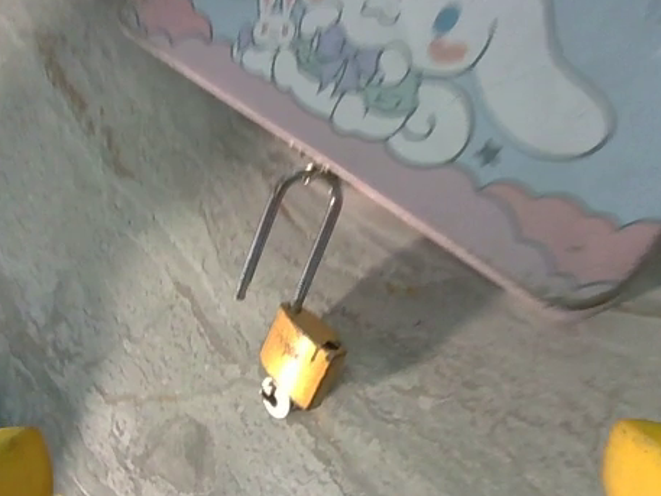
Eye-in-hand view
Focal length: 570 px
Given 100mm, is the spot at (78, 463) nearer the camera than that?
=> no
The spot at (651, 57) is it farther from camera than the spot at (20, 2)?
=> no
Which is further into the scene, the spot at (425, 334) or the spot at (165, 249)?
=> spot at (165, 249)
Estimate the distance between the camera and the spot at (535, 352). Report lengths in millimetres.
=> 185
